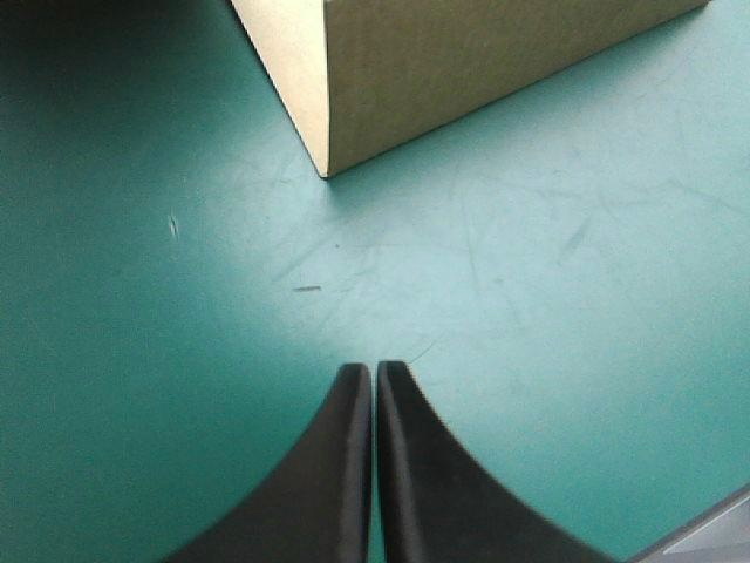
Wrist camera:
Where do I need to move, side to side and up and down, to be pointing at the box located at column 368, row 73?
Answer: 0.002 meters left and 0.062 meters up
